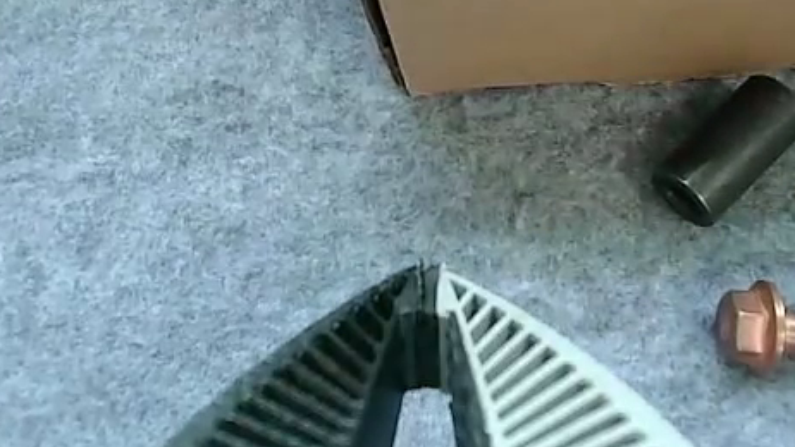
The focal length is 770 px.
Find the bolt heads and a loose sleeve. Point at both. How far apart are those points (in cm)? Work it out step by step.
Bolt heads: at (752, 324), depth ≈ 15.9 cm
Loose sleeve: at (733, 150), depth ≈ 16.8 cm
Offset in the image plane ≈ 3.6 cm
Depth offset = 16.8 − 15.9 = 0.9 cm
Straight-line distance = √(offset in the image plane² + depth offset²) = √(3.6² + 0.9²) = 3.7 cm
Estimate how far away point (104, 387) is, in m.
0.173
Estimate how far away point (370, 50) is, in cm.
19.7
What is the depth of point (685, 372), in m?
0.169
